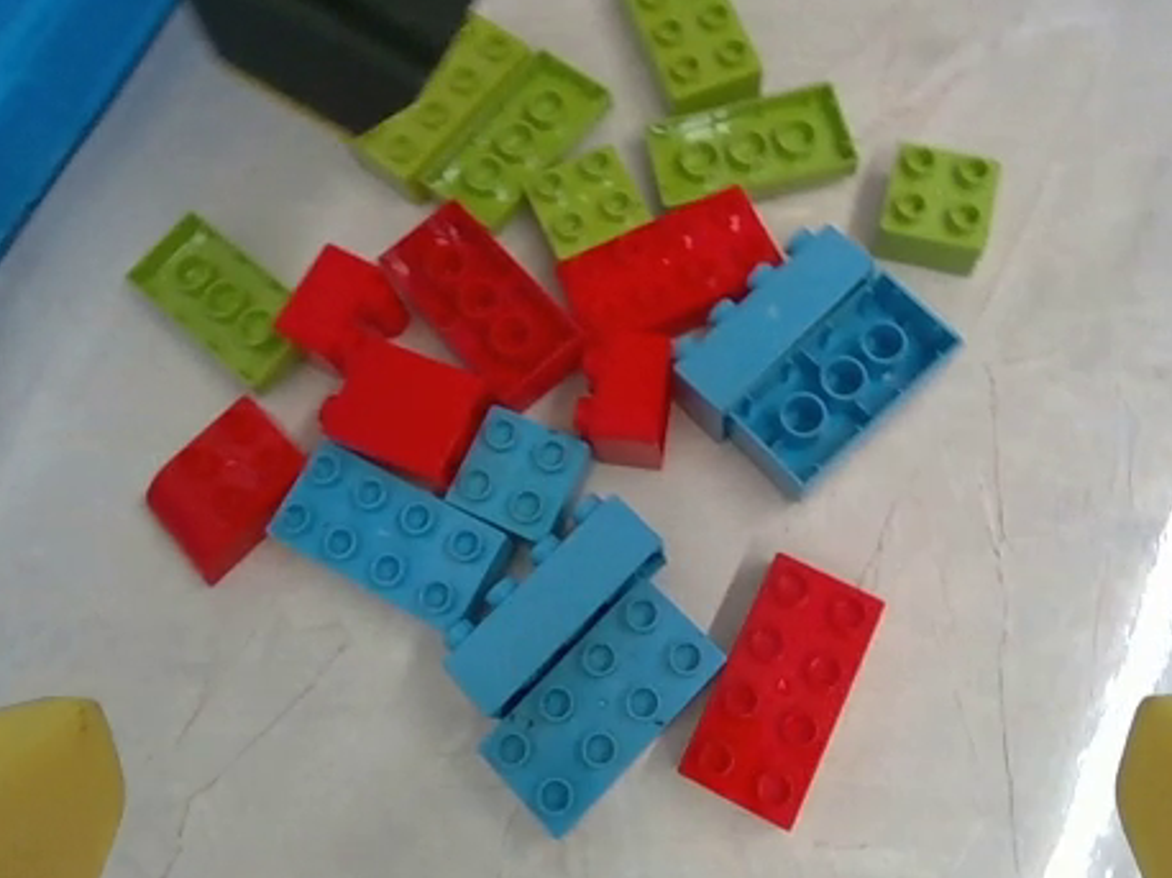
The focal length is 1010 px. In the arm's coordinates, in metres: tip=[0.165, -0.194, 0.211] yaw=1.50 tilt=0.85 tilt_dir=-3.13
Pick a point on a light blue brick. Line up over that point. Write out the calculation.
Light blue brick: at (600, 702)
Where the gripper would land: (678, 773)
Gap right in the picture: about -0.020 m
Gap up in the picture: about 0.017 m
Picture right, in the arm's axes = (cos(yaw), sin(yaw)) = (cos(1.50), sin(1.50)) = (0.071, 0.997)
Picture up, in the arm's axes = (-sin(yaw), cos(yaw)) = (-0.997, 0.071)
Move = gap right * picture right + gap up * picture up = -0.020 * (0.071, 0.997) + 0.017 * (-0.997, 0.071) = (-0.018, -0.019) m
Target = tip + move = (0.165, -0.194) + (-0.018, -0.019) = (0.147, -0.213) m
Length of the move = sqrt((-0.018)^2 + (-0.019)^2) = 0.026 m
Lined up before the move (within 0.02 m)? 0.026 >= 0.02, so no
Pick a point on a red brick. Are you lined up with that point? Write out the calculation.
Red brick: at (784, 687)
Where the gripper would land: (678, 773)
Gap right in the picture: about 0.028 m
Gap up in the picture: about 0.020 m
Picture right, in the arm's axes = (cos(yaw), sin(yaw)) = (cos(1.50), sin(1.50)) = (0.071, 0.997)
Picture up, in the arm's axes = (-sin(yaw), cos(yaw)) = (-0.997, 0.071)
Move = gap right * picture right + gap up * picture up = 0.028 * (0.071, 0.997) + 0.020 * (-0.997, 0.071) = (-0.018, 0.029) m
Target = tip + move = (0.165, -0.194) + (-0.018, 0.029) = (0.147, -0.165) m
Length of the move = sqrt((-0.018)^2 + 0.029^2) = 0.034 m
Lined up (within 0.02 m)? 0.034 >= 0.02, so no
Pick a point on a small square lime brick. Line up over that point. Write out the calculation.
Small square lime brick: at (937, 198)
Where the gripper would land: (678, 773)
Gap right in the picture: about 0.084 m
Gap up in the picture: about 0.161 m
Picture right, in the arm's axes = (cos(yaw), sin(yaw)) = (cos(1.50), sin(1.50)) = (0.071, 0.997)
Picture up, in the arm's axes = (-sin(yaw), cos(yaw)) = (-0.997, 0.071)
Move = gap right * picture right + gap up * picture up = 0.084 * (0.071, 0.997) + 0.161 * (-0.997, 0.071) = (-0.155, 0.095) m
Target = tip + move = (0.165, -0.194) + (-0.155, 0.095) = (0.010, -0.099) m
Length of the move = sqrt((-0.155)^2 + 0.095^2) = 0.182 m
Lined up before the move (within 0.02 m)? 0.182 >= 0.02, so no
